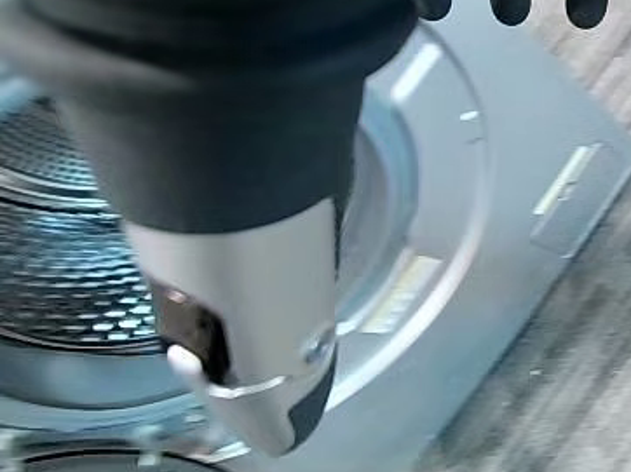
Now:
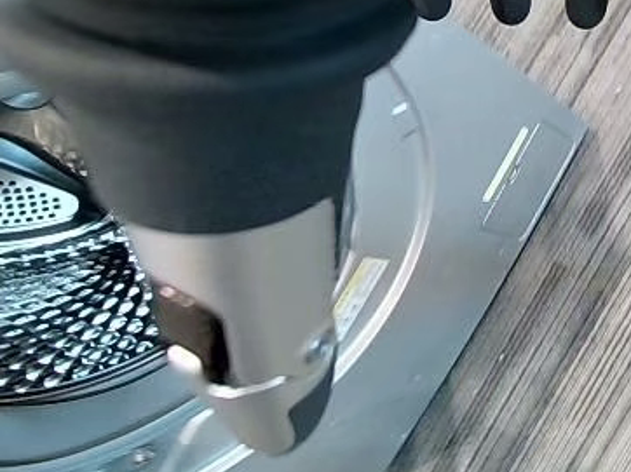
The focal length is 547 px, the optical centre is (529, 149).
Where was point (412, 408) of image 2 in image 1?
[443, 411]
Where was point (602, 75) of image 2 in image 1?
out of view
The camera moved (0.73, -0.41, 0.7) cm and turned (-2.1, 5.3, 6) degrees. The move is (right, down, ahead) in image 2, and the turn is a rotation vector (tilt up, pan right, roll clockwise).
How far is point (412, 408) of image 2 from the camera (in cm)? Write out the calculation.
Same point in image 1: (443, 411)
Lens distortion: small
With the camera's turn undone = (443, 411) rotated by (2.1, -5.3, -6) degrees = (419, 401)
Shift in x = 419 - 412 = 7 px, too small to triangulate
Depth by eye ≈ 59.1 cm
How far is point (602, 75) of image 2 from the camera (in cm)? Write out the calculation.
Same point in image 1: out of view, so can't triangulate
Depth by eye ≈ 73.9 cm
